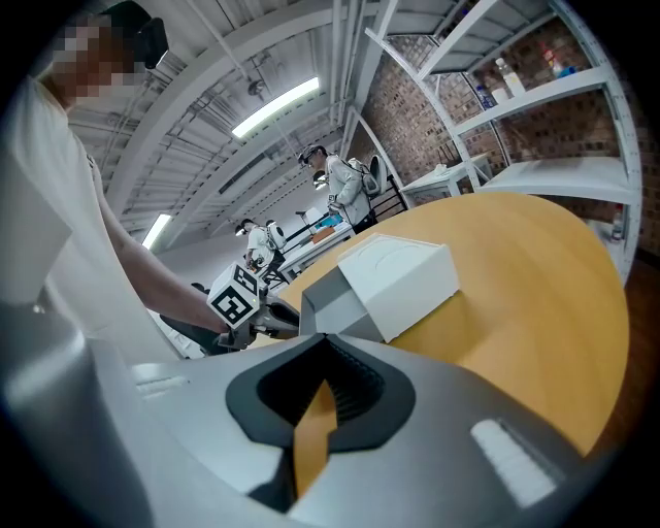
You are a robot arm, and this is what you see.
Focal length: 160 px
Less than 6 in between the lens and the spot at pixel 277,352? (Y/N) Y
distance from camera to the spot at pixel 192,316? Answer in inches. approximately 9 in
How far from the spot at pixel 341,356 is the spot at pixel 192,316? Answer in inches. approximately 12 in
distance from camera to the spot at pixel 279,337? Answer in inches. approximately 11 in
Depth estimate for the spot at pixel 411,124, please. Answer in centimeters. approximately 153 cm
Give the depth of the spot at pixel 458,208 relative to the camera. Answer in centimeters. approximately 41 cm
